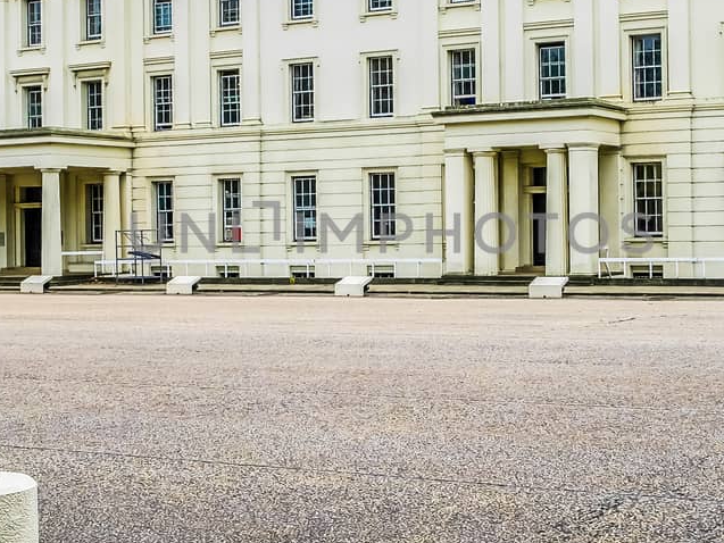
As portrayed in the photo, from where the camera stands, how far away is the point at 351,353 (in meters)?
18.8

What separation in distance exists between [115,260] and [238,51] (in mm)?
8304

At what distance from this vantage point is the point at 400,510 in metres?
8.51

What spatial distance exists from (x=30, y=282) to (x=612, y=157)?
718 inches

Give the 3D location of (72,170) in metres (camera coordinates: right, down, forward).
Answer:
(-10.29, -3.59, 50.42)

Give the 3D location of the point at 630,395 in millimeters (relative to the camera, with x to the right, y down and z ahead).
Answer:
(2576, 1192, 13585)

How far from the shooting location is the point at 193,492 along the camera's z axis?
9218 millimetres

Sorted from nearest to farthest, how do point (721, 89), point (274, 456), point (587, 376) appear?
point (274, 456), point (587, 376), point (721, 89)

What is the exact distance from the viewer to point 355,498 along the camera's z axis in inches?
351

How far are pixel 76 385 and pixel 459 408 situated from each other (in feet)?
15.4

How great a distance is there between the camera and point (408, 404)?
13.3 meters

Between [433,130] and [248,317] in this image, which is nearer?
[248,317]

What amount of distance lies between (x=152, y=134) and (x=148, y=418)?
125ft

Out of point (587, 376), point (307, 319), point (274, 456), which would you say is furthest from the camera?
point (307, 319)

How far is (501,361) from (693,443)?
265 inches

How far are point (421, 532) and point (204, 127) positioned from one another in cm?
4159

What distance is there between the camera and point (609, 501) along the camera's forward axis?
860 centimetres

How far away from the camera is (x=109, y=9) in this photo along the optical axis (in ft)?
164

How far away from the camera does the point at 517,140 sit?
4017 cm

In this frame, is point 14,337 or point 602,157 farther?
point 602,157

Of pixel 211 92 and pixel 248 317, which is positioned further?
pixel 211 92

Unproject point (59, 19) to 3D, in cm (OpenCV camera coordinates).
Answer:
(-1092, -911, 5114)

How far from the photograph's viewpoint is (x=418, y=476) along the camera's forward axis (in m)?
9.58
